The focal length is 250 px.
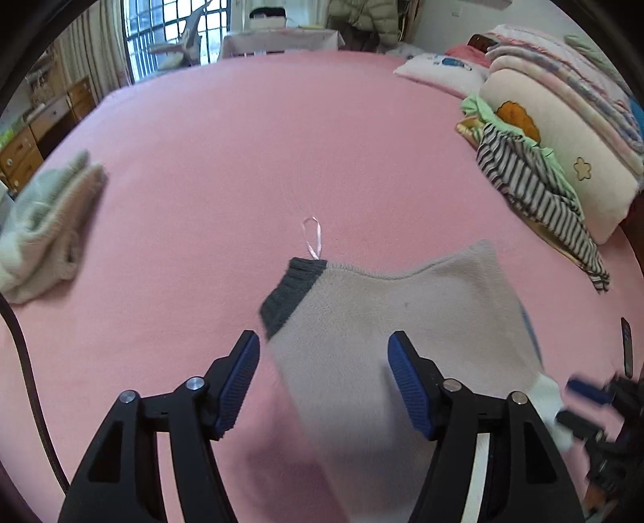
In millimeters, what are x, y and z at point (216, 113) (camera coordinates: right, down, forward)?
(-214, -327, 396)

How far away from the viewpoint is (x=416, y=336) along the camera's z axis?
160 mm

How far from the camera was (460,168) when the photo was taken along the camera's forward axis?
0.374 metres

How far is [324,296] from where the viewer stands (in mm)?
164

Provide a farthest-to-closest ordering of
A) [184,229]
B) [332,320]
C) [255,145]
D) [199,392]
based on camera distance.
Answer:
[255,145]
[184,229]
[332,320]
[199,392]

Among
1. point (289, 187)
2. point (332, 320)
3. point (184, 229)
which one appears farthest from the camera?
point (289, 187)

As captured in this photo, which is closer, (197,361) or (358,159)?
(197,361)

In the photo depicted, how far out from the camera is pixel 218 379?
2.79 inches

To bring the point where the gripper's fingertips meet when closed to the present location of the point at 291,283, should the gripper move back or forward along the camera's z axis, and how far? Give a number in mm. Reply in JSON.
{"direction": "forward", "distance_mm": 42}

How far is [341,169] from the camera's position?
31.4 cm

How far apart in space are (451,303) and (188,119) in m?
0.546

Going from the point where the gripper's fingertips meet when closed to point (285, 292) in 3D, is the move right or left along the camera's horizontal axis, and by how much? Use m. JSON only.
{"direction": "left", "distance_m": 0.024}

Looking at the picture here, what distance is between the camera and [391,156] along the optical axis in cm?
35.2

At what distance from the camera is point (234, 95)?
0.452 meters

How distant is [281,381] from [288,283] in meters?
0.072

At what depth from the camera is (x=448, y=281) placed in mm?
174

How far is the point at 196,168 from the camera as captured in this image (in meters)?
0.294

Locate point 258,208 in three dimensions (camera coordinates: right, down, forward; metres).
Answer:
(-0.070, -0.072, 0.262)

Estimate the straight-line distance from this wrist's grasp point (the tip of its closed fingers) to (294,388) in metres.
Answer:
0.050

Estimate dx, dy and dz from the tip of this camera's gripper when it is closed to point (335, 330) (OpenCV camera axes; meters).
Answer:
(0.010, 0.001, 0.022)

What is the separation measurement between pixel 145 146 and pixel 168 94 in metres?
0.363

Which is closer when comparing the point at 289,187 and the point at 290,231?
the point at 290,231

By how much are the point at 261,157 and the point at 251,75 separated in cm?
53.4

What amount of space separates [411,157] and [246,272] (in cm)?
32.3

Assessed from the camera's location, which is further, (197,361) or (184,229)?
(184,229)

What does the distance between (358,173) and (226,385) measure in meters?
0.310

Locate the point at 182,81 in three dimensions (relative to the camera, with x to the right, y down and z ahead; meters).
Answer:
(-0.483, -0.673, 0.566)
